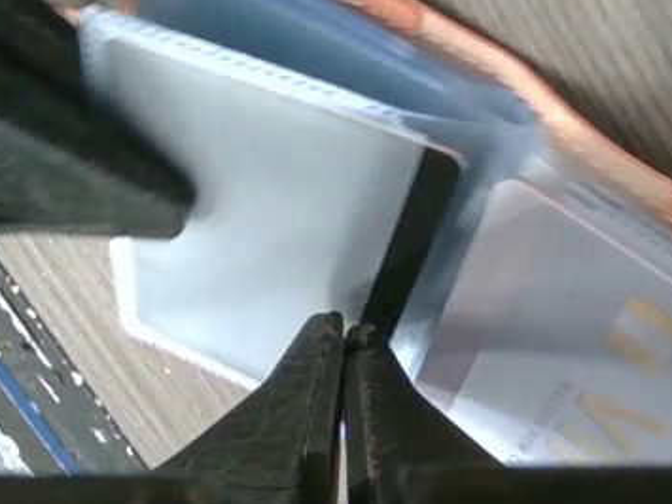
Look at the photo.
**Taking the point at column 483, row 88 as the closer one, how much farther is the point at column 103, row 372? In metres, please. Tell me briefly.**
Close to 0.153 meters.

**Estimate the camera's range to the point at column 534, row 124. In metres, please. Answer in a sentence.**
The point at column 534, row 124 sits about 0.111 meters away.

**Please report the distance between the lens and the point at column 80, row 71. In metres, please. Answer in a sentence.**
I'd estimate 0.126 meters.

**depth from camera for the point at column 337, row 131
In metres, please. Tell me briefly.**
About 0.118 meters from the camera.

**What distance separates the point at column 459, row 2 from the camera? In metres, please. Tell me briefly.**
Close to 0.114 meters.

**What distance separates the point at column 201, row 353 from the camera? In metres, please. Tell me briefly.**
Roughly 0.167 meters.

**Estimate how far the point at column 459, row 2 lies from the point at column 483, row 88 in the physical scene. In metres, please. Tell me briefly.**
Roughly 0.013 meters.

